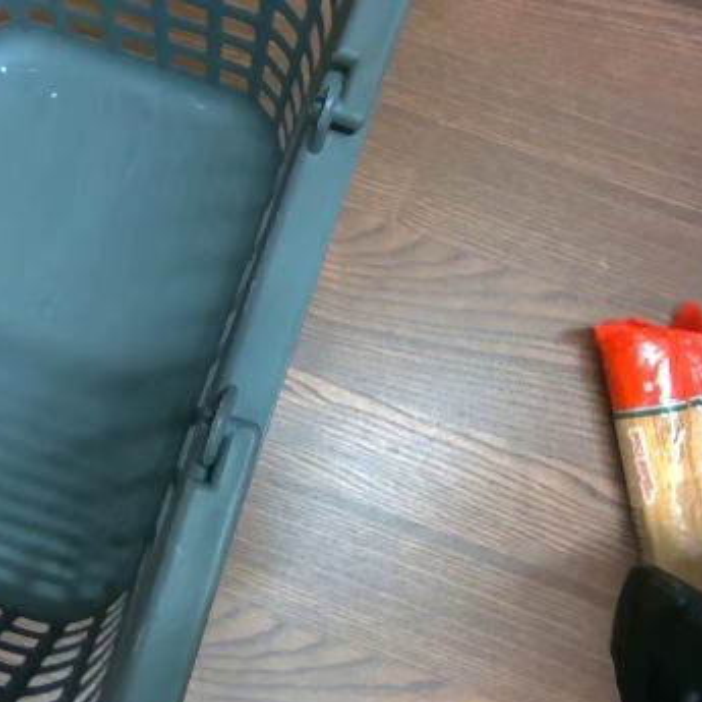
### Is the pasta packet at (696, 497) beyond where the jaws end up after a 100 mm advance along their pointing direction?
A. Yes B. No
A.

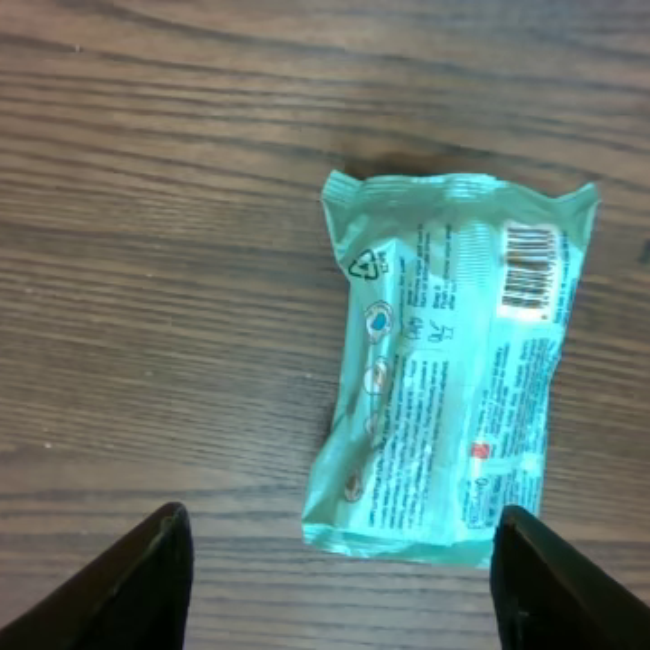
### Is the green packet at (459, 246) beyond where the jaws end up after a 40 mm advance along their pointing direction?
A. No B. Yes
B.

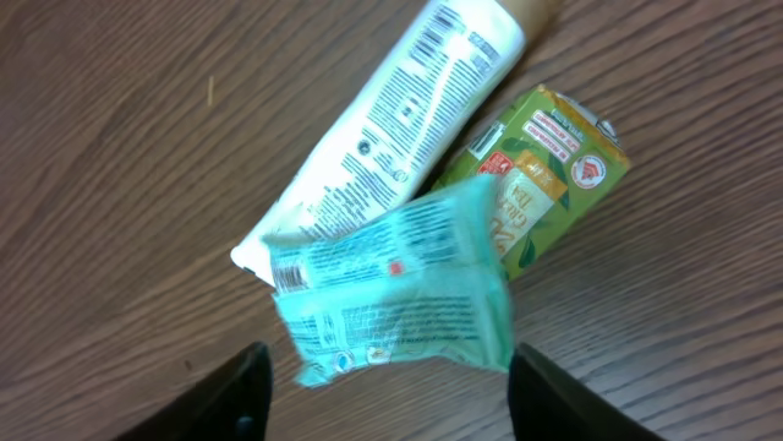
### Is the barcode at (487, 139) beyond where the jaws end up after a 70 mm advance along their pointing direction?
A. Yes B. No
A.

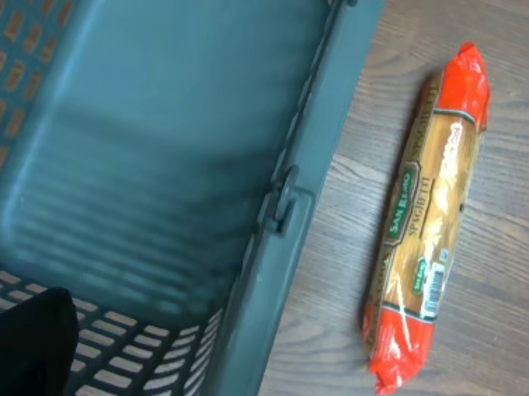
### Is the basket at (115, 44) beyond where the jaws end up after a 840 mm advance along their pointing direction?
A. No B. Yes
A.

